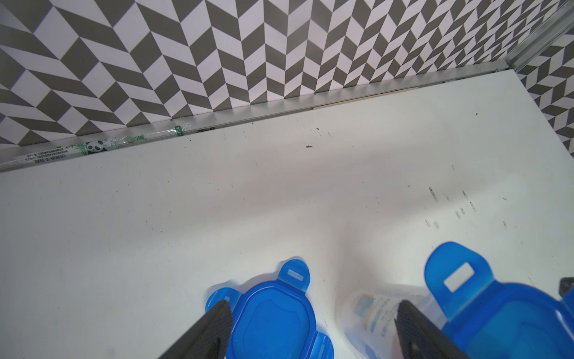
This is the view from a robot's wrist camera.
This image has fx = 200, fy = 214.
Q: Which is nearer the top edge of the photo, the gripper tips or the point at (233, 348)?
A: the gripper tips
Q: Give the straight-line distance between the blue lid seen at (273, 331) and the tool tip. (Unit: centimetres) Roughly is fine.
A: 13
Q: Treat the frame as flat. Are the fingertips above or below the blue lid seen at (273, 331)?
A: above
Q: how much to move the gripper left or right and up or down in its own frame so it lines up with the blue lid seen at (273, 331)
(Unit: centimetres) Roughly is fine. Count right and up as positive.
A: -3, -11
